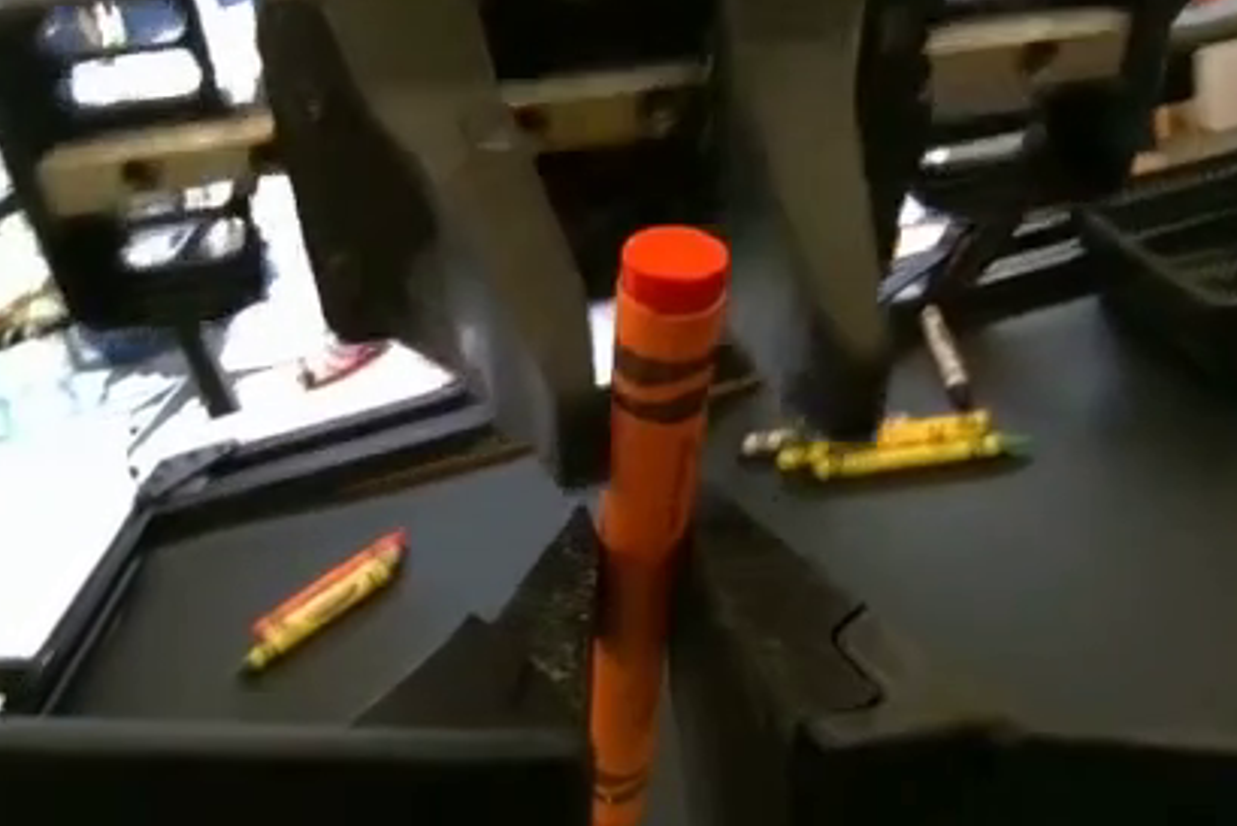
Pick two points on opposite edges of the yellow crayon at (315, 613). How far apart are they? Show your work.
Physical size ~ 9.1 cm
Opposite edges: (243, 664), (399, 556)
Apparent size = sqrt((399 - 243)**2 + (664 - 556)**2) = 190 px
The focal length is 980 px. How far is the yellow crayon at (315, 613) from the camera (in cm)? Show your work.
Distance = focal length * physical size / apparent size = 980 * 9.1 / 190 = 46.9 cm
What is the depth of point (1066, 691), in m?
0.315
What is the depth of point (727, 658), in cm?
6.9
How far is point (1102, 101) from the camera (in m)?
0.159
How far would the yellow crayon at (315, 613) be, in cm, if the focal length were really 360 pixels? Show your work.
Distance = focal length * physical size / apparent size = 360 * 9.1 / 190 = 17.2 cm
